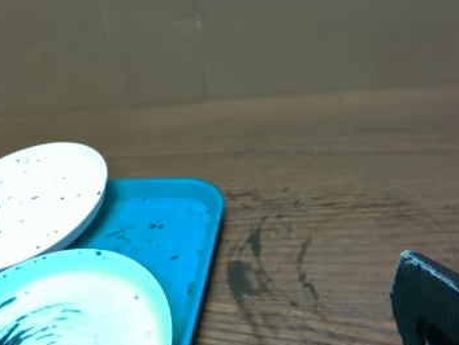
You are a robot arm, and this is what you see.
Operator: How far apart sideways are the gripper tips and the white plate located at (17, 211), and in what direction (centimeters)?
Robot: Left by 18.0 centimeters.
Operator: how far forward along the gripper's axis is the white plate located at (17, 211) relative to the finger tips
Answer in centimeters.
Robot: 28.4 centimeters.
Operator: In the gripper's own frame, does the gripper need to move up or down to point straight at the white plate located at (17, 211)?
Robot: Down.
